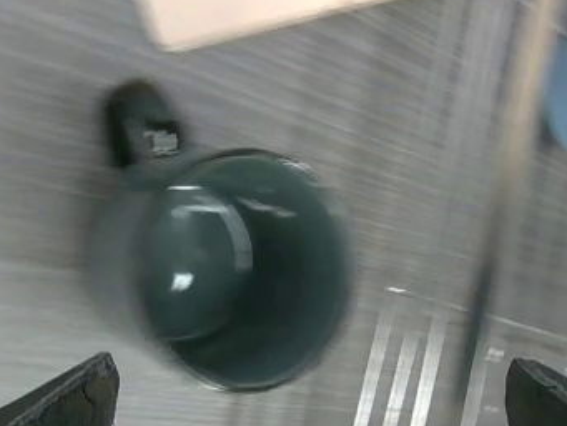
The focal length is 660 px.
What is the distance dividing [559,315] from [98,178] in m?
0.336

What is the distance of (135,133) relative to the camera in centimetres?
23.6

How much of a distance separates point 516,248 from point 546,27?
18.3cm

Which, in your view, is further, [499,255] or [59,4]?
[59,4]

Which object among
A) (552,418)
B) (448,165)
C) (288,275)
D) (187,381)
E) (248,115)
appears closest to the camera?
(552,418)

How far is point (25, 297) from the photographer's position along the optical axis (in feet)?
0.920

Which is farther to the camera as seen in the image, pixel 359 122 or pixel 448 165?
pixel 448 165

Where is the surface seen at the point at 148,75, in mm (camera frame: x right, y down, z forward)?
(-61, -61, 310)

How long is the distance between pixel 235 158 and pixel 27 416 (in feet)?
0.470

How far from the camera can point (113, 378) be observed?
149 mm

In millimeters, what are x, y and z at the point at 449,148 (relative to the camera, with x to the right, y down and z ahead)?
(103, -39, 403)

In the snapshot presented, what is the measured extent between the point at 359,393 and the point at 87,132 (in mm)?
202

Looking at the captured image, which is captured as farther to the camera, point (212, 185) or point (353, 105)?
point (353, 105)

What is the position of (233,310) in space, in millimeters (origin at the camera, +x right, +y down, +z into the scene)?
(-24, 48, 320)

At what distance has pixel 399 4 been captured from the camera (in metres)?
0.385

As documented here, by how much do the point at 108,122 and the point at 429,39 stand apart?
0.209m

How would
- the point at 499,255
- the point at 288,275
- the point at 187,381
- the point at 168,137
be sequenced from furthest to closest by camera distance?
the point at 187,381 > the point at 288,275 > the point at 499,255 > the point at 168,137

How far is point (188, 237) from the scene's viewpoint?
1.024 ft

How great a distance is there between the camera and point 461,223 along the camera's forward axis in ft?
1.337

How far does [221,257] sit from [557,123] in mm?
238

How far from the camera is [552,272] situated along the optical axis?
0.453 m

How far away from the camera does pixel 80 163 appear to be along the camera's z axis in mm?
294

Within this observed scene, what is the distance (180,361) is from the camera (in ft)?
0.746
